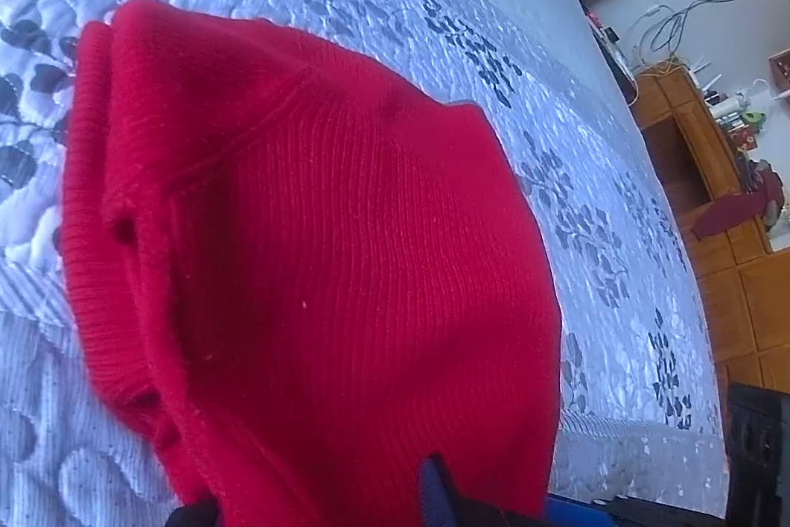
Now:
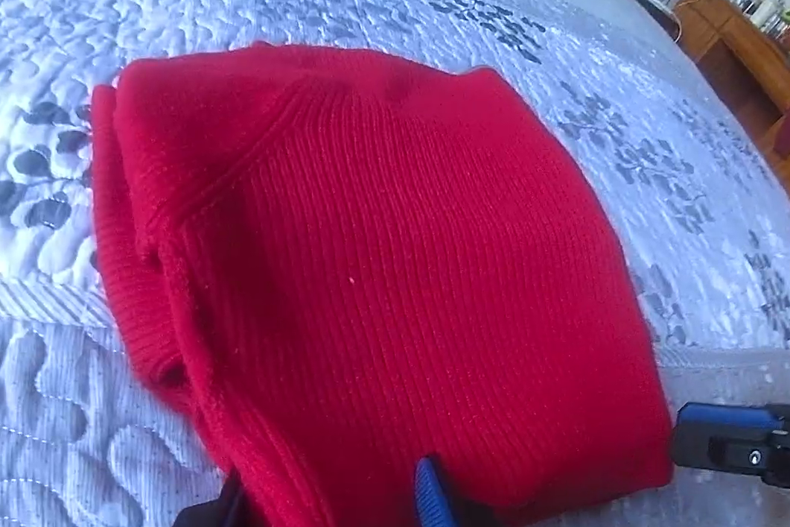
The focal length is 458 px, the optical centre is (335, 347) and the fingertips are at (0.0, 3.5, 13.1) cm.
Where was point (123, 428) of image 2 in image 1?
[76, 451]
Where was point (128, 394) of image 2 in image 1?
[84, 412]
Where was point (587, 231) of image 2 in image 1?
[532, 297]
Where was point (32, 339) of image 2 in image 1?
out of view
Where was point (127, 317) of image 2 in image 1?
[92, 322]
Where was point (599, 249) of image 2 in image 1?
[541, 318]
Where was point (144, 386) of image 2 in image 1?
[103, 403]
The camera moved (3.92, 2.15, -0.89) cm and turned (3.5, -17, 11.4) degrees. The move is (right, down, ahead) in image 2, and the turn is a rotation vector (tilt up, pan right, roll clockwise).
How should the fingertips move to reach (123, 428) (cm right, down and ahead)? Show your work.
Same point in image 1: (76, 451)
Lens distortion: noticeable, but triangulation still works here
Corrected for the turn = (76, 451) rotated by (-3.5, 17, -11.4) degrees = (255, 501)
Parallax in x = 255 - 123 = 132 px
Pixels from centre = 255 - 335 = -80 px
Depth = (focal length · move right - pixels from centre · move ahead) / parallax = (458 · 3.92 - (-80) · (-0.89)) / 132 = (1795.36 - 71.2) / 132 = 1724.16 / 132 = 13.1 cm
Right of the camera ≈ -6.6 cm
Down from the camera ≈ 2.6 cm
From the fingertips = (right, down, depth) - fingertips = (-6.6, 2.6, 13.1) - (0.0, 3.5, 13.1) = (-6.6, -0.9, 0.0) cm
If I closed now, would that point be between the fingertips? no
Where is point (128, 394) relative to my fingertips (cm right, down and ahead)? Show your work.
Same point in image 1: (84, 412)
Lens distortion: noticeable, but triangulation still works here
Corrected for the turn = (84, 412) rotated by (-3.5, 17, -11.4) degrees = (255, 464)
Parallax in x = 255 - 128 = 127 px
Pixels from centre = 255 - 335 = -80 px
Depth = (focal length · move right - pixels from centre · move ahead) / parallax = (458 · 3.92 - (-80) · (-0.89)) / 127 = (1795.36 - 71.2) / 127 = 1724.16 / 127 = 13.6 cm
Right of the camera ≈ -6.6 cm
Down from the camera ≈ 1.5 cm
From the fingertips = (right, down, depth) - fingertips = (-6.6, 1.5, 13.6) - (0.0, 3.5, 13.1) = (-6.6, -2.0, 0.5) cm
If I closed now, would that point be between the fingertips? no
